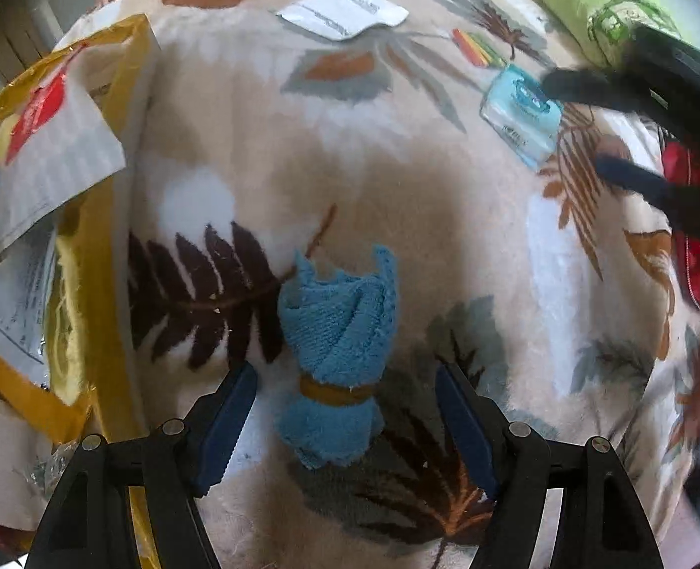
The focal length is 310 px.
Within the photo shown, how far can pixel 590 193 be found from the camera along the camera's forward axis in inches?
6.91

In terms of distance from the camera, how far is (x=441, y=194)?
0.146 metres

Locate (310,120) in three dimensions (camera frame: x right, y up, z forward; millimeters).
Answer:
(-19, 83, 139)

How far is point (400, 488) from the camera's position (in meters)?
0.114

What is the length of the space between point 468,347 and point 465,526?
3.66 inches

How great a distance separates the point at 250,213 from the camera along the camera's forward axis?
0.414 ft

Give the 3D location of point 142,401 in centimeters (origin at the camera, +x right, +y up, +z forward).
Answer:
(-8.9, -4.9, 10.2)

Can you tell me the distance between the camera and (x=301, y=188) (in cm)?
13.3

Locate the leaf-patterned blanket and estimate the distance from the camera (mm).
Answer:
(260, 131), 132 mm

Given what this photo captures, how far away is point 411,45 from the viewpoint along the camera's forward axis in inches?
6.63

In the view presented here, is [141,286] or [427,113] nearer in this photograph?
[141,286]

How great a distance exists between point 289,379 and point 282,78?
155mm

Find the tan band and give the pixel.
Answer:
(337,394)

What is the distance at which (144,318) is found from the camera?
11.1 centimetres

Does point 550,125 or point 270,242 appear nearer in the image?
point 270,242

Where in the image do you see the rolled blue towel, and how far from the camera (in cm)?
[337,360], 9.9 cm

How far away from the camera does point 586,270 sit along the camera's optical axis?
0.528ft

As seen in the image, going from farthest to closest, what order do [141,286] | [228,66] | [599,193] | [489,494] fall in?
[599,193] → [228,66] → [141,286] → [489,494]

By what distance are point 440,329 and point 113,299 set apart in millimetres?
138

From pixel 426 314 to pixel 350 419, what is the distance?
59mm
